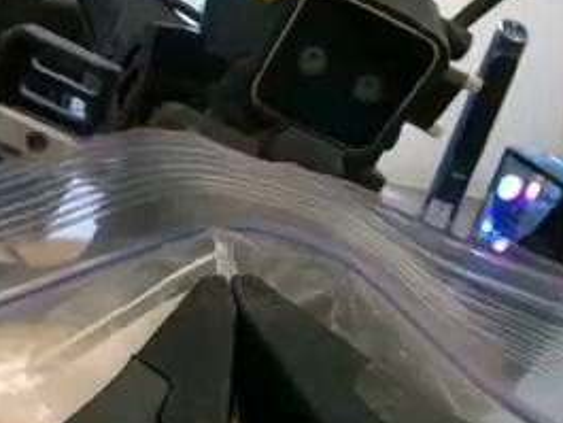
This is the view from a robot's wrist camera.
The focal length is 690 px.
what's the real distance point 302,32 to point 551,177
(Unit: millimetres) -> 2593 millimetres.
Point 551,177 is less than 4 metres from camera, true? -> Yes.
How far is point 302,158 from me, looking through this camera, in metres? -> 0.229 metres.
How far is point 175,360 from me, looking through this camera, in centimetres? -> 7.3 centimetres.
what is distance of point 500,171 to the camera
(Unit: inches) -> 113.1 inches.
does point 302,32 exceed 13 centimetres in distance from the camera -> Yes.
